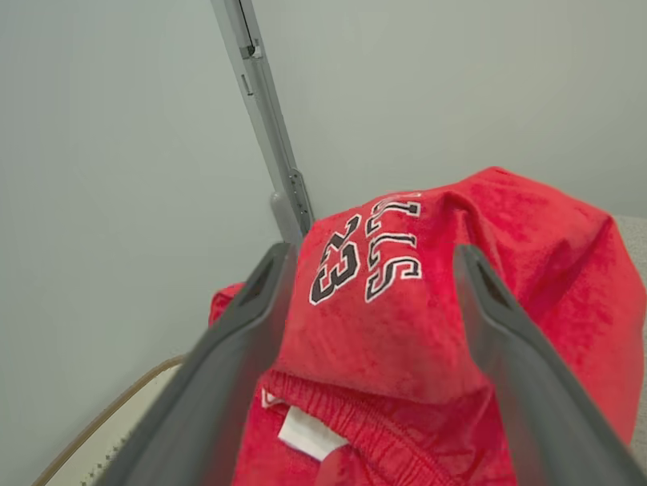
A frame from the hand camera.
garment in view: yes
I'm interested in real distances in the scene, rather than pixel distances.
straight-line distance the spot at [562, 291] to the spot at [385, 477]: 10.5 cm
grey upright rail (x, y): [255, 81]
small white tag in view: yes
